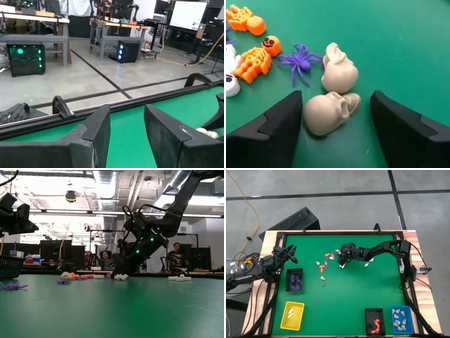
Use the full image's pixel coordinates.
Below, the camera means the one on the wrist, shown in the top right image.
The fingertips would draw even with the white skeleton @ 226,71 after a forward move of 0.6 cm.
For the fingers to line up with the purple spider @ 300,62, the hand should shift 2.2 cm left.
To be level with the purple spider @ 300,62, the gripper must still advance 1.5 cm.
